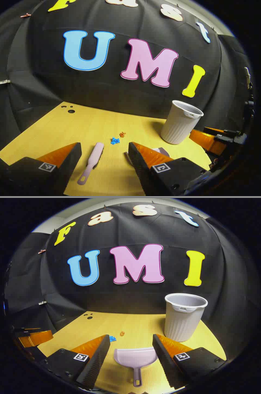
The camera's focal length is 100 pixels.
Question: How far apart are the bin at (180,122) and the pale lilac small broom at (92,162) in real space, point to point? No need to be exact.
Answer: As the crow flies, the bin at (180,122) to the pale lilac small broom at (92,162) is 50 cm.

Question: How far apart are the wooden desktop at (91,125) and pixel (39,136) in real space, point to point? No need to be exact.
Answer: As the crow flies, the wooden desktop at (91,125) to pixel (39,136) is 34 cm.

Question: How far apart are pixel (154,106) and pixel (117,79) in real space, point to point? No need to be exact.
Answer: As the crow flies, pixel (154,106) to pixel (117,79) is 39 cm.

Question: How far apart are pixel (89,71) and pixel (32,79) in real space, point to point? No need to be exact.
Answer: As the crow flies, pixel (89,71) to pixel (32,79) is 56 cm.

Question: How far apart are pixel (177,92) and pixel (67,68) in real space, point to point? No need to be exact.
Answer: As the crow flies, pixel (177,92) to pixel (67,68) is 88 cm.

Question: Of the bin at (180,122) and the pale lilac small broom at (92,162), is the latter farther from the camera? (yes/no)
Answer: No

